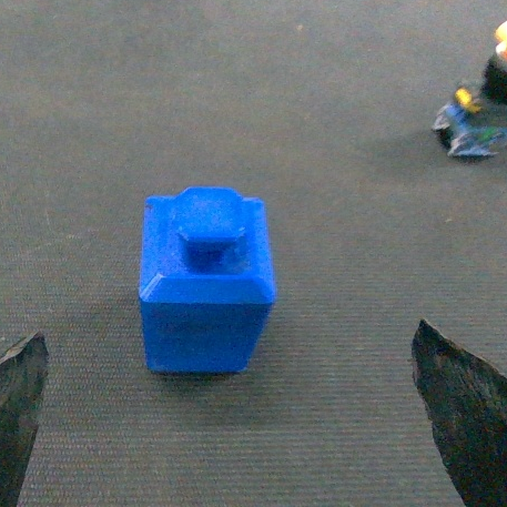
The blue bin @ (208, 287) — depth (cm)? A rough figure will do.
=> 15 cm
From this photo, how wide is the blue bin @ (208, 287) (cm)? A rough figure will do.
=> 4 cm
